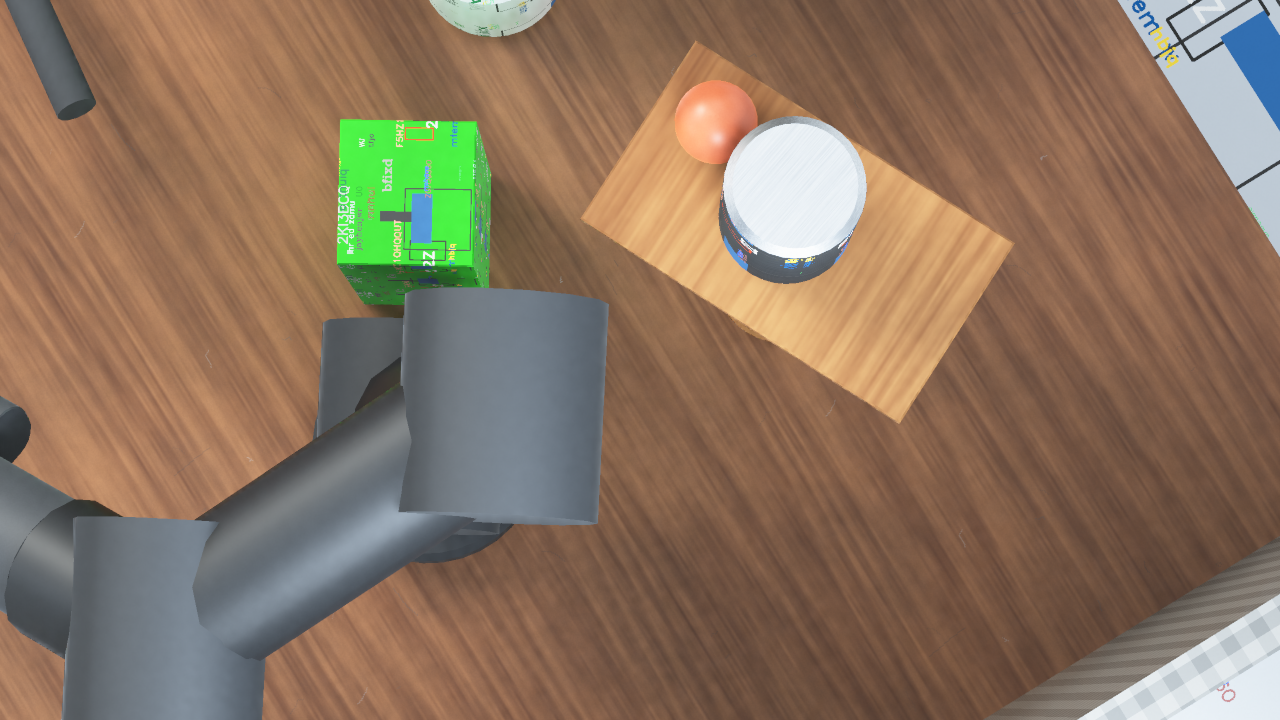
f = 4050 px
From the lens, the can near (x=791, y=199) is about 1.86 m away.
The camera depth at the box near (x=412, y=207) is 1.99 m.
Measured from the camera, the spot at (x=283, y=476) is 1.84 m away.
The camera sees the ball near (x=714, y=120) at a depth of 1.95 m.
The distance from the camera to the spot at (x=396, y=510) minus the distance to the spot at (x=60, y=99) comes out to -0.30 m.
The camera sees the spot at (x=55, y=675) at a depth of 2.17 m.
